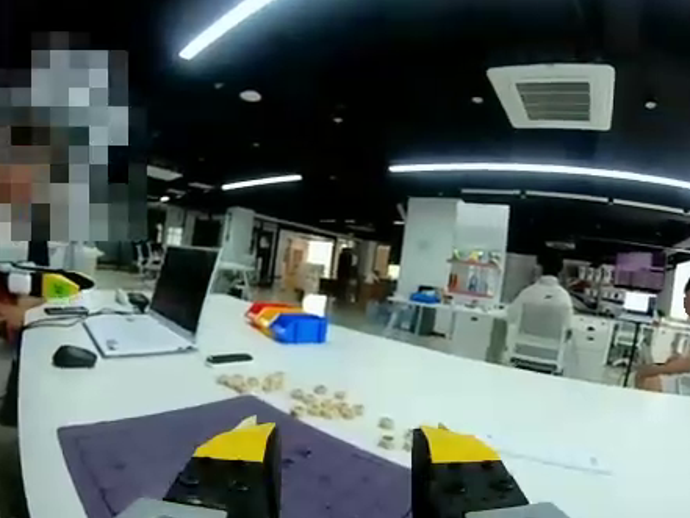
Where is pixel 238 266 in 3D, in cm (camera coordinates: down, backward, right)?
(11.4, -503.2, -168.1)

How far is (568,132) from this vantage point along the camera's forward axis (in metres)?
2.474

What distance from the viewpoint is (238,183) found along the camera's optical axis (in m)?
5.155

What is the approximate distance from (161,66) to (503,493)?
350.9 centimetres

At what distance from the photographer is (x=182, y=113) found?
11.022 ft

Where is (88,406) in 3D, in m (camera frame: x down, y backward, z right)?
(0.218, -0.350, -0.393)

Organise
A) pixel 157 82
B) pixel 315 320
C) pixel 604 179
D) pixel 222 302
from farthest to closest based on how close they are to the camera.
1. pixel 604 179
2. pixel 157 82
3. pixel 222 302
4. pixel 315 320

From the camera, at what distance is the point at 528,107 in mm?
2111

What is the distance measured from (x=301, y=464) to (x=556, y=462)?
0.394 metres

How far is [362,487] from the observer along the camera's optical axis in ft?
1.070

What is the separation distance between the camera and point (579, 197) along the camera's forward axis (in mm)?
4119

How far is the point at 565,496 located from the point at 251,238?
5.334 meters

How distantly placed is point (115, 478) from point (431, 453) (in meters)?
0.361

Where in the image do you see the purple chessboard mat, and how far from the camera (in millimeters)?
(323,501), 289 millimeters

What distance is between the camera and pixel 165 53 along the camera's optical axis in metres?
2.205

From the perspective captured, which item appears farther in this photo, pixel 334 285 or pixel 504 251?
pixel 334 285

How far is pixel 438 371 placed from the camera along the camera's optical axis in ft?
2.845

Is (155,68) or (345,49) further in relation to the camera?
(155,68)
